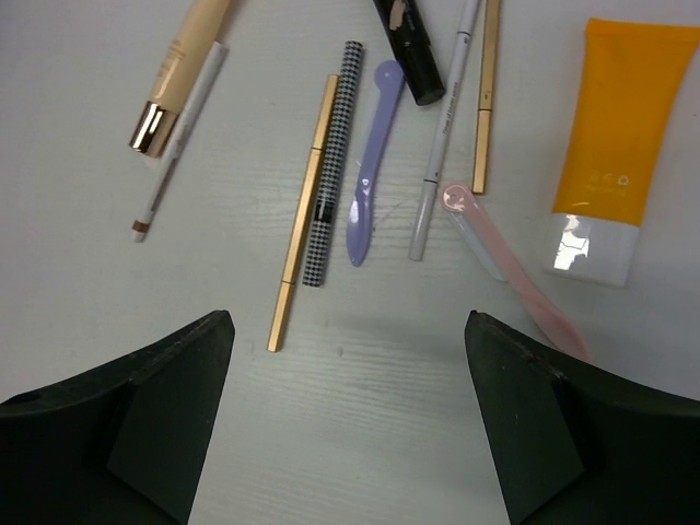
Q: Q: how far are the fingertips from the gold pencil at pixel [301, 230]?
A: 92 mm
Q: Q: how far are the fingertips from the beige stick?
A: 180 mm
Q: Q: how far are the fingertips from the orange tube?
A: 143 mm
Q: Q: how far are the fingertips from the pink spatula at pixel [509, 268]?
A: 97 mm
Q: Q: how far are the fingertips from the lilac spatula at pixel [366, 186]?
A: 94 mm
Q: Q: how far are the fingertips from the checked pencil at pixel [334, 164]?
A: 102 mm
